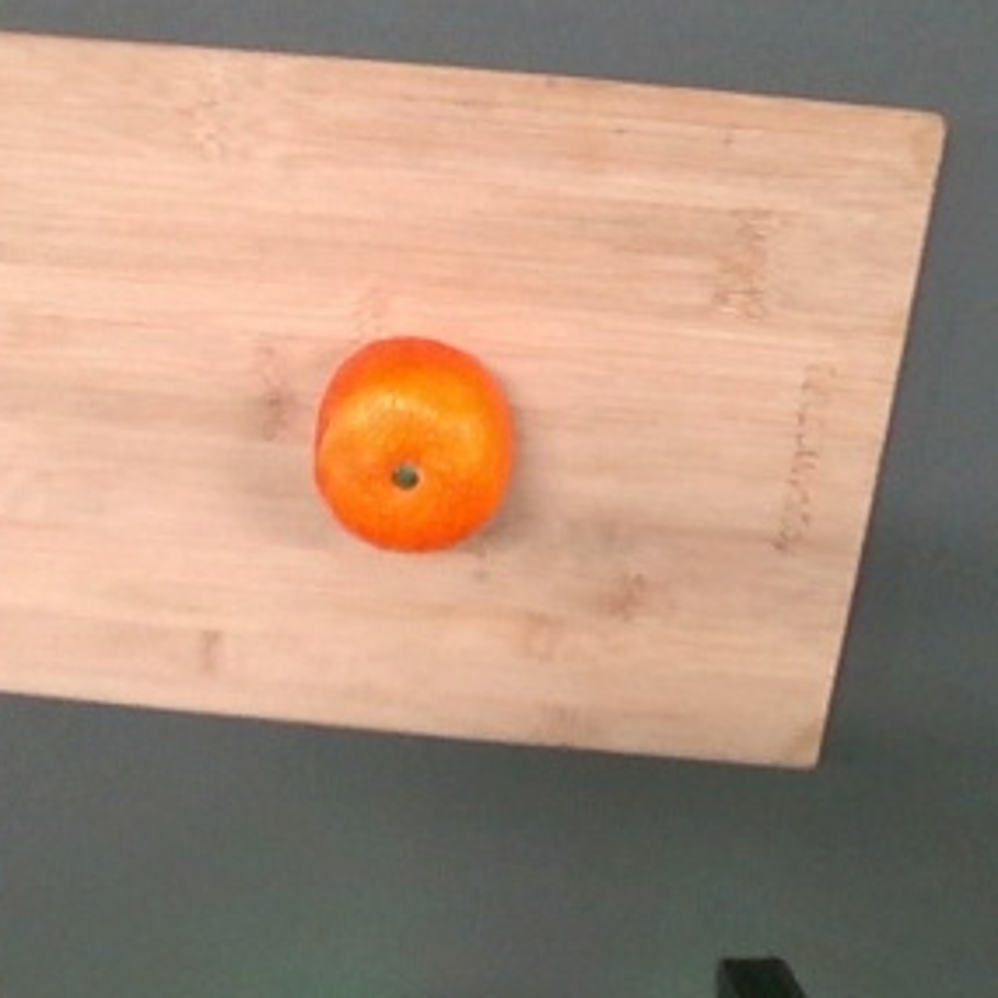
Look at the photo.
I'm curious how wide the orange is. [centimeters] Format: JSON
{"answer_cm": 6.2}

